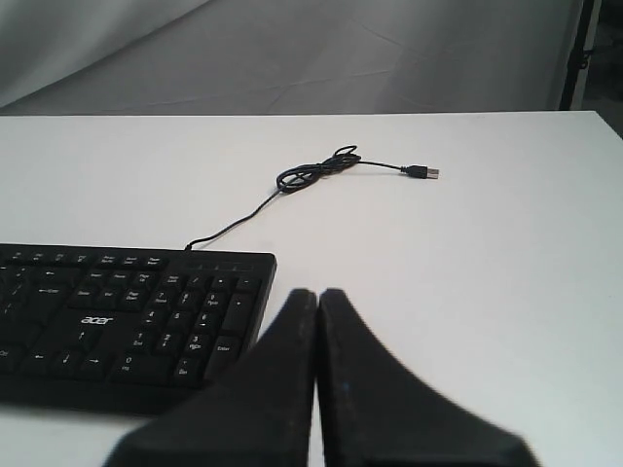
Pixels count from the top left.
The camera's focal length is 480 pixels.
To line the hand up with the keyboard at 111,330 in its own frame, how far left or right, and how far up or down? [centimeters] 12.6 left; 10.2 down
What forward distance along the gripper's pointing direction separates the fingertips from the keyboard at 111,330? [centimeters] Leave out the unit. 16.2
